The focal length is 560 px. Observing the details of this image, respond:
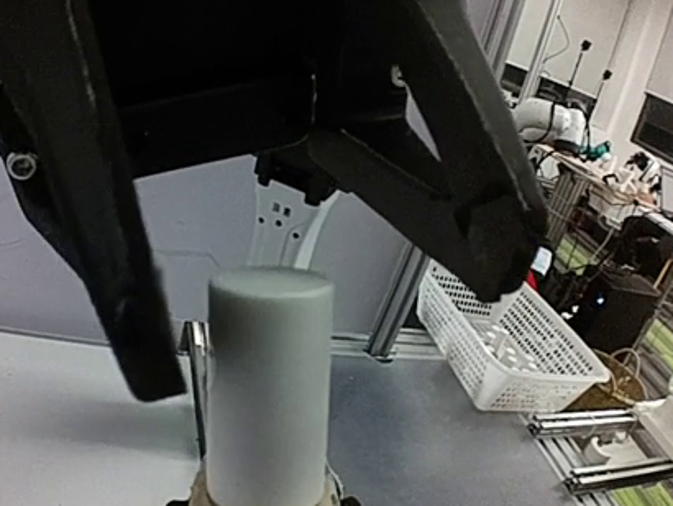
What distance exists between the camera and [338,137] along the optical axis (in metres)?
0.125

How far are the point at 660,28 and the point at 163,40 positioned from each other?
6022 millimetres

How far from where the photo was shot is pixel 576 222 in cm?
345.3

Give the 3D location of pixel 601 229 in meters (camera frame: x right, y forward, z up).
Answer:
(1.719, 3.354, 0.141)

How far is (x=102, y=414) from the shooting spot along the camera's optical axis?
1.991 feet

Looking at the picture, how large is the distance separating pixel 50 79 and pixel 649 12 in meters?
5.966

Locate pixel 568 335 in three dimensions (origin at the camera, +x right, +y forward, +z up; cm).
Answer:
(42.6, 95.9, -15.1)

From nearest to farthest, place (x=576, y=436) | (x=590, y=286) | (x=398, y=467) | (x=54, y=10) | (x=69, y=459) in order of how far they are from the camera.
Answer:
1. (x=54, y=10)
2. (x=69, y=459)
3. (x=398, y=467)
4. (x=576, y=436)
5. (x=590, y=286)

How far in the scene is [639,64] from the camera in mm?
4801

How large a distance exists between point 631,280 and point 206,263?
2.597 meters

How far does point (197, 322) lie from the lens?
76.6 cm

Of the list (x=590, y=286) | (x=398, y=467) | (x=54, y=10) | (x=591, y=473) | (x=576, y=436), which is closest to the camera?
(x=54, y=10)

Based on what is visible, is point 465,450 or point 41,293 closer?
point 41,293

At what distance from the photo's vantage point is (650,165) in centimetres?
251.1

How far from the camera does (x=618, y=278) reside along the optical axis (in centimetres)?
264.8

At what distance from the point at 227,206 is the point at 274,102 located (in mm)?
603

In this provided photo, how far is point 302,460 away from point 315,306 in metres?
0.020

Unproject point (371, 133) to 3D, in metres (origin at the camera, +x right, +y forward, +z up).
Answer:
(0.008, 0.120, 0.026)

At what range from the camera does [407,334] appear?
3.213 ft

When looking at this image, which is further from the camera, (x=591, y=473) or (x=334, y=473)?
(x=591, y=473)

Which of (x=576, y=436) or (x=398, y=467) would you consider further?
(x=576, y=436)

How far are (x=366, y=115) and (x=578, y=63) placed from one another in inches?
218.27

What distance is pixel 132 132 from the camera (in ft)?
0.380
